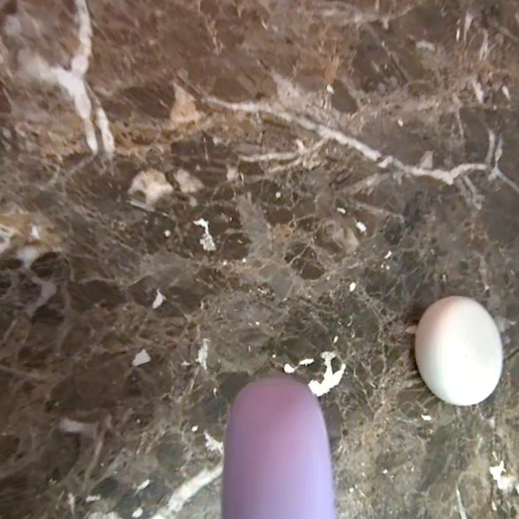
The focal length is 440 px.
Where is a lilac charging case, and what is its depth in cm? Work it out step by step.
Pixel: (280, 494)
Opposite edges: (221, 516), (334, 518)
Apparent size = √((334 − 221)² + (518 − 516)²) = 113 px
Real size ≈ 2.0 cm
Depth = focal length × real size ÷ apparent size = 440 × 2.0 ÷ 113 = 7.8 cm
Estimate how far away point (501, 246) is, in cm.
26.7
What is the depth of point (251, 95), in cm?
19.3
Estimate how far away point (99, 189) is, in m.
0.155
